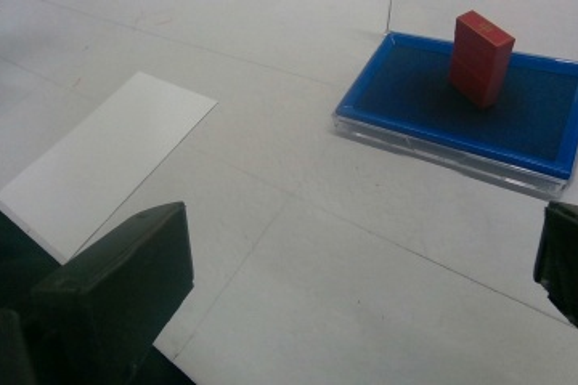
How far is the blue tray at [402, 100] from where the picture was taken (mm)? Approximately 218 mm
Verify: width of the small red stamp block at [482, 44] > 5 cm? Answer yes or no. No
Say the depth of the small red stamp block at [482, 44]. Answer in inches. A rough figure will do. Approximately 7 in
